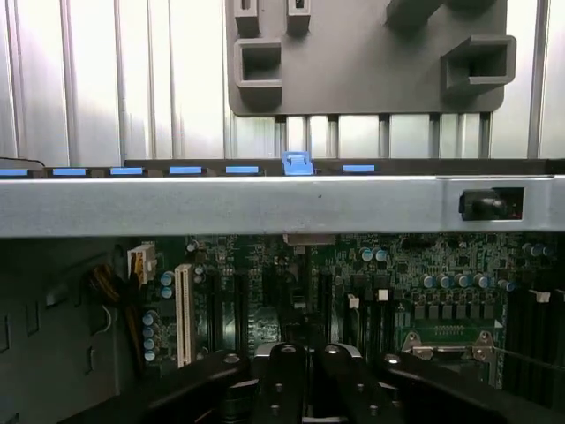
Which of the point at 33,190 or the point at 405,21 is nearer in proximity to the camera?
the point at 33,190

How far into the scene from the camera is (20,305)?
0.15m

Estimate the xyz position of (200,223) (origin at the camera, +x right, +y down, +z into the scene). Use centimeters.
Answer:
(-2.4, 0.2, 10.2)

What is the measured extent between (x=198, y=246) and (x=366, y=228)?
17.5 centimetres

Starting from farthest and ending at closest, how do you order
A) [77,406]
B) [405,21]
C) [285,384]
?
[405,21]
[77,406]
[285,384]

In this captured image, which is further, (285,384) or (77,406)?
(77,406)

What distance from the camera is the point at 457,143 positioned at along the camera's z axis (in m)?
0.27

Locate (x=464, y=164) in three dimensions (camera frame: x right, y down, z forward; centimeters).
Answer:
(13.4, -3.8, 25.2)

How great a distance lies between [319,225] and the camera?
0.10 m

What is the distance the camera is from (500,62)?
0.756ft

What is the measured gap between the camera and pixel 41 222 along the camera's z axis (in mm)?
101

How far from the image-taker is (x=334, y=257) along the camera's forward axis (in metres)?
0.26

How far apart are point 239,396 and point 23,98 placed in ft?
0.95

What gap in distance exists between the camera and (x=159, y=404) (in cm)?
7.9

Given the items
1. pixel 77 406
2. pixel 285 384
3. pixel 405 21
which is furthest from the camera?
pixel 405 21

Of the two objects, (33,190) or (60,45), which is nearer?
(33,190)

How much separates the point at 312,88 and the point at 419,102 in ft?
0.27

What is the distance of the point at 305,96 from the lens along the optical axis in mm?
263

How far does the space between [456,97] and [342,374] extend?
24.3 centimetres

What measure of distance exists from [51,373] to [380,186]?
177mm

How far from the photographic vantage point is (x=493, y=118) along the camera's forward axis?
27.0cm

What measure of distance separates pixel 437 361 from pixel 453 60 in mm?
225

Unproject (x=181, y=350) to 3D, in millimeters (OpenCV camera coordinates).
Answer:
(-72, 96, 248)
